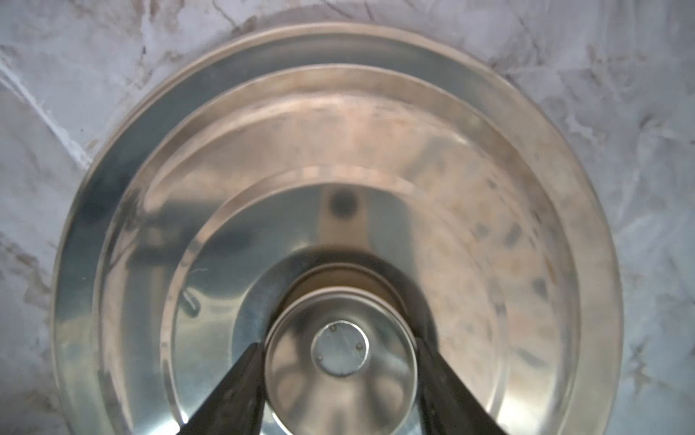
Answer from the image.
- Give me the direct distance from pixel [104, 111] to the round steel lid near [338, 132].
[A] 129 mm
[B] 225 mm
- [A]
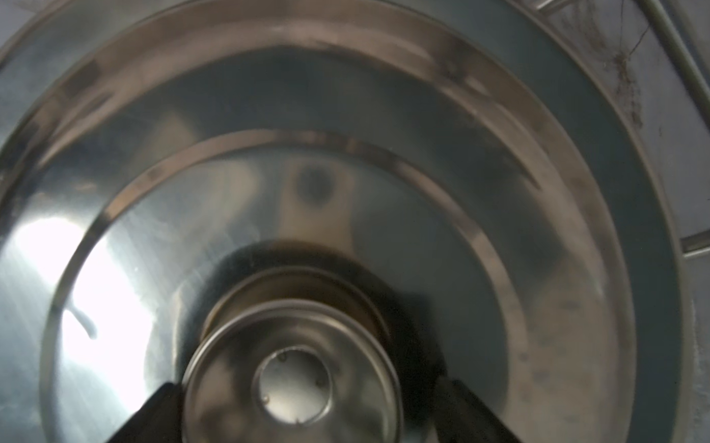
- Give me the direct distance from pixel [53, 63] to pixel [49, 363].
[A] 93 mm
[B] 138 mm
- [A]
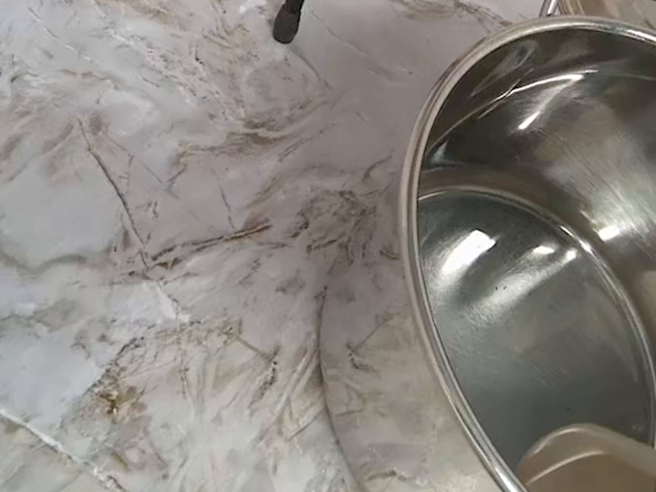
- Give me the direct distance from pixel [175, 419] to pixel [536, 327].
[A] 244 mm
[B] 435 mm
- [A]
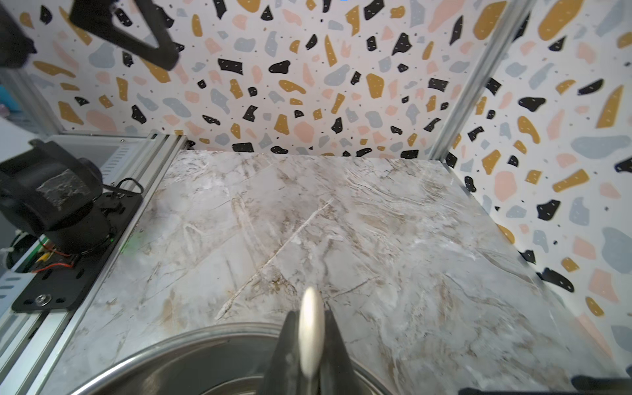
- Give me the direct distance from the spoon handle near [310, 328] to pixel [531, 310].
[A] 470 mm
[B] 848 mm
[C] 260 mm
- [A]
